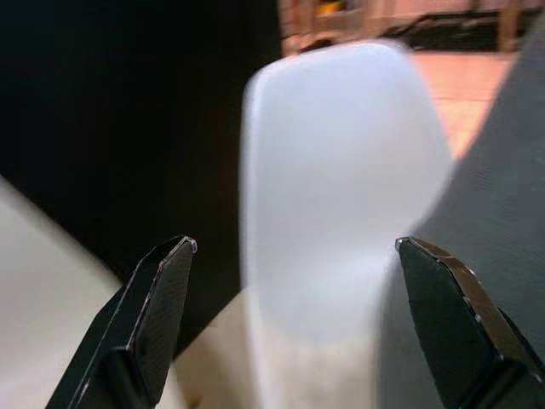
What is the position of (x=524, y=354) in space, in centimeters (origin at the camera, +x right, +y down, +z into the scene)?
(4.8, 2.9, 6.6)

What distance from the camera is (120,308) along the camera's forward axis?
7.4 cm

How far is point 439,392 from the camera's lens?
0.275 ft

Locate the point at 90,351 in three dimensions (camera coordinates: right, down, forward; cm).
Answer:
(-3.5, 2.8, 6.6)

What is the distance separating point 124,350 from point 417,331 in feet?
0.254

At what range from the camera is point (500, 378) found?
0.067 metres

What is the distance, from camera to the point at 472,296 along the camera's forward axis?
7.7 cm

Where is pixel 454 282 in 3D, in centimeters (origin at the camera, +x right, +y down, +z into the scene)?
(4.3, 1.8, 8.1)

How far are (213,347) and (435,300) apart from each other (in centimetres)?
84.1

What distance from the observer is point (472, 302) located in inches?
2.98

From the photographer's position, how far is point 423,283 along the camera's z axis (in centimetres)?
9.6

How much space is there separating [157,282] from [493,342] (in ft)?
0.238

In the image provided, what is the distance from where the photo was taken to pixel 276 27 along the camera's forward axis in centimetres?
81.4

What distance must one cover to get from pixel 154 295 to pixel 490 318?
0.241 feet

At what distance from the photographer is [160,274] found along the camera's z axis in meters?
0.082

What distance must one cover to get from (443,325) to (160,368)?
6.8 cm

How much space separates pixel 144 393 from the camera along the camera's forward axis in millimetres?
71
